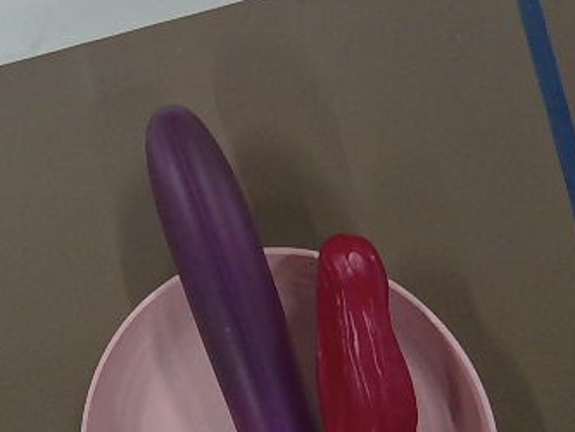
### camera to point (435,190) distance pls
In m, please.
Around 0.415 m

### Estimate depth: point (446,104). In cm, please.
Around 41.7 cm

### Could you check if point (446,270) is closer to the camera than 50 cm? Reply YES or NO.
YES

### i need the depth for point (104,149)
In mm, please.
Around 435 mm

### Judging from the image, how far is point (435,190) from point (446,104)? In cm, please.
Around 4.4 cm

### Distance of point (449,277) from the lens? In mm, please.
Around 411 mm

